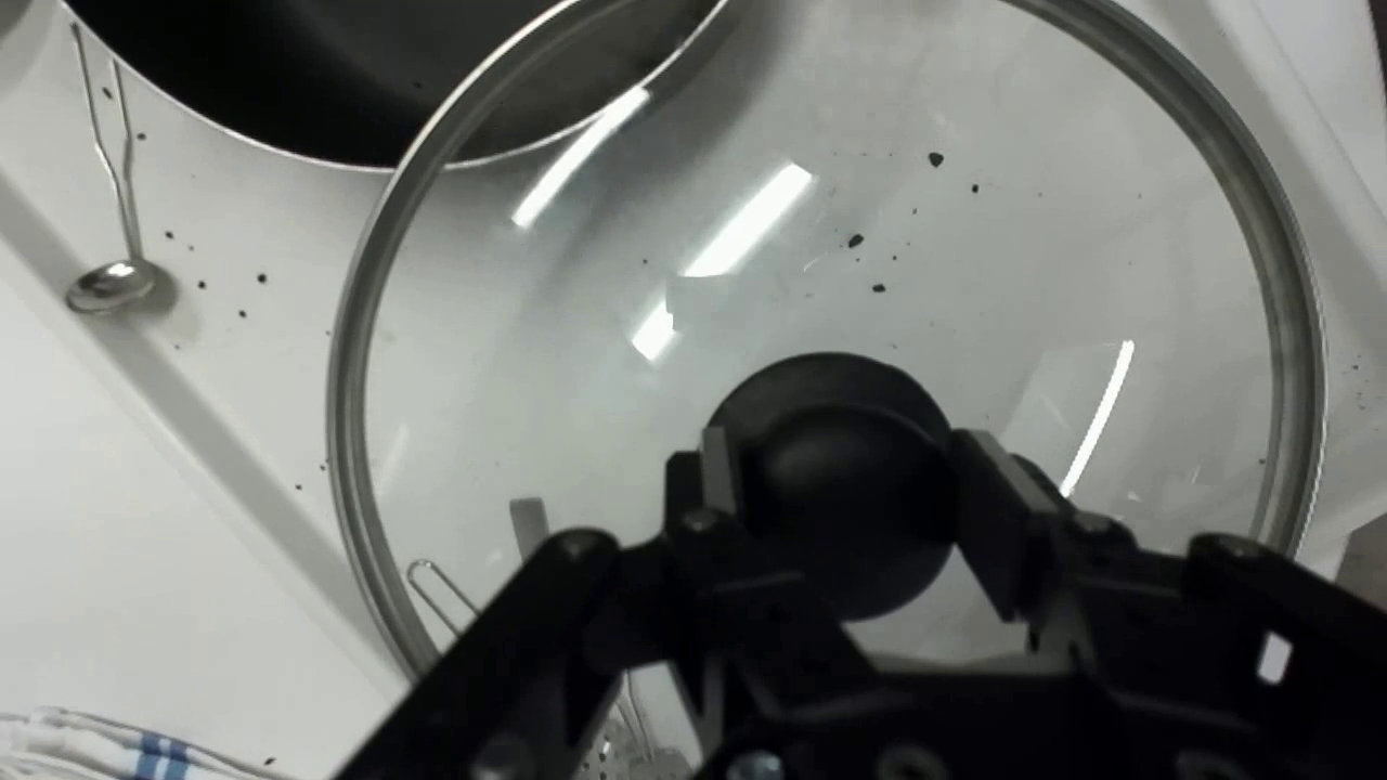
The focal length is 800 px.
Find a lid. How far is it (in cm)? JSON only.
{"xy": [912, 187], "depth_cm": 32.9}
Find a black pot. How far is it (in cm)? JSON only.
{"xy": [320, 77], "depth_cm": 32.0}
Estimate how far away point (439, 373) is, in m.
0.362
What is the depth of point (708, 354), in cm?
35.1
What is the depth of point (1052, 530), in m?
0.125
